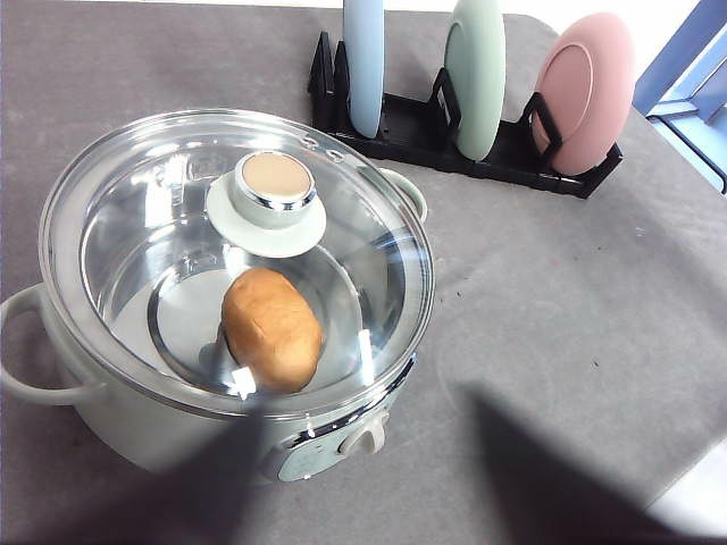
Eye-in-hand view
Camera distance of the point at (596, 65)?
59.7 centimetres.
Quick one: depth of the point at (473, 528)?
40.8 centimetres.
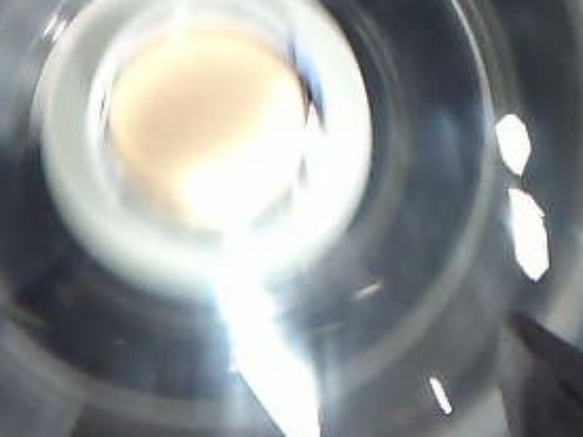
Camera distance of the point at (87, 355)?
32.7 centimetres.
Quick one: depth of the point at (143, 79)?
18.1 centimetres.
